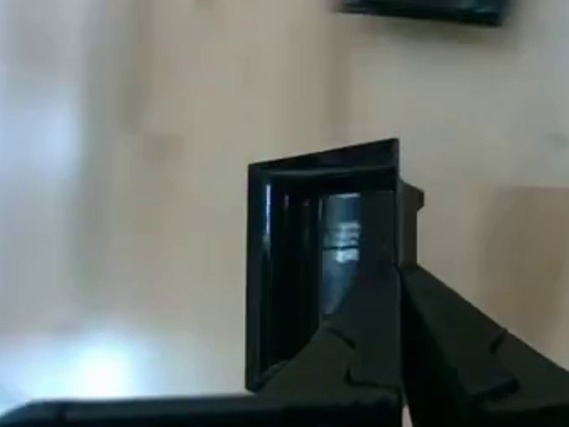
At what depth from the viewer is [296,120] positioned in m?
0.22

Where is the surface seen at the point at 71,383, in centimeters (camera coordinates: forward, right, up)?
(28.9, -10.4, -8.4)

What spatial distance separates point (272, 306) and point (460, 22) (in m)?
0.12

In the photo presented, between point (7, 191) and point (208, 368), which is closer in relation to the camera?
point (208, 368)

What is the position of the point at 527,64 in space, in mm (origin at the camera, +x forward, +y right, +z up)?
(168, 79, 48)

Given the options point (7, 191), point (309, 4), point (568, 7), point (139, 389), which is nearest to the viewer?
point (568, 7)

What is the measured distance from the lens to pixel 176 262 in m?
0.25

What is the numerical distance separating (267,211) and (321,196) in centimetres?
1.3

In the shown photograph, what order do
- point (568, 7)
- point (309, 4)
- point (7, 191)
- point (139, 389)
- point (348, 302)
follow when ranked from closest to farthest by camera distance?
point (348, 302) → point (568, 7) → point (309, 4) → point (139, 389) → point (7, 191)

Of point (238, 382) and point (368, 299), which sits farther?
point (238, 382)

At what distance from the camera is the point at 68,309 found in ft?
0.95

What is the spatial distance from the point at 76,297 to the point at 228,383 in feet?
0.33

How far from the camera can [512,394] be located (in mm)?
58

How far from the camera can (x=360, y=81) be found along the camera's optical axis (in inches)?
7.90

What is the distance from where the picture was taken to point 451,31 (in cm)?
18.1

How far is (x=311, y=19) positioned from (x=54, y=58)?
0.15 metres

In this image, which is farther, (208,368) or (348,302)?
(208,368)

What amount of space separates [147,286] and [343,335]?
19.9 cm

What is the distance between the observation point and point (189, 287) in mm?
246

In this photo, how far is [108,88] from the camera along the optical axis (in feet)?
0.90

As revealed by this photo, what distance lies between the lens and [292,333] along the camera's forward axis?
126 millimetres

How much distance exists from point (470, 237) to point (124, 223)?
0.16 meters

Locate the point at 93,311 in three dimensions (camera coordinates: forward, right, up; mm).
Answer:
(280, -91, -47)
